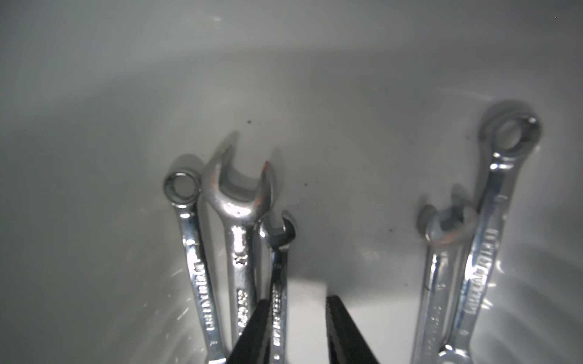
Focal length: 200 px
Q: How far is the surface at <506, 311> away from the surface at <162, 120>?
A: About 6.7 inches
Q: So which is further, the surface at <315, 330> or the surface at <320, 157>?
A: The surface at <315, 330>
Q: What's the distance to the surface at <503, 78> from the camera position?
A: About 2.6 inches
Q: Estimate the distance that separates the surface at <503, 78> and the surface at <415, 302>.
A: About 3.6 inches
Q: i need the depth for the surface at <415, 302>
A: About 3.9 inches
